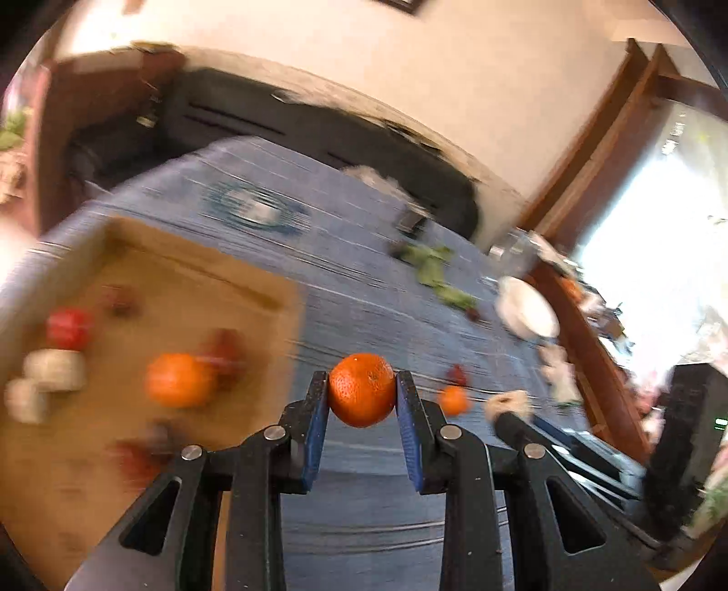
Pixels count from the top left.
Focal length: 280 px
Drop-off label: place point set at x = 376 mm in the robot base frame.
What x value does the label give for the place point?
The place point is set at x = 376 mm.
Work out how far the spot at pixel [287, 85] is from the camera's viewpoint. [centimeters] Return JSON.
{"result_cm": 112.6}
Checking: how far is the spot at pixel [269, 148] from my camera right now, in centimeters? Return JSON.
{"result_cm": 52.2}
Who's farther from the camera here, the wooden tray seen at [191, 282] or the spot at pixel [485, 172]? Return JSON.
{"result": "spot at pixel [485, 172]"}
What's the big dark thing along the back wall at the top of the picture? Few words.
a black sofa or padded bench
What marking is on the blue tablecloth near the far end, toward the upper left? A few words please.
a round, pale emblem-like design
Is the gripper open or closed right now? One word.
Closed
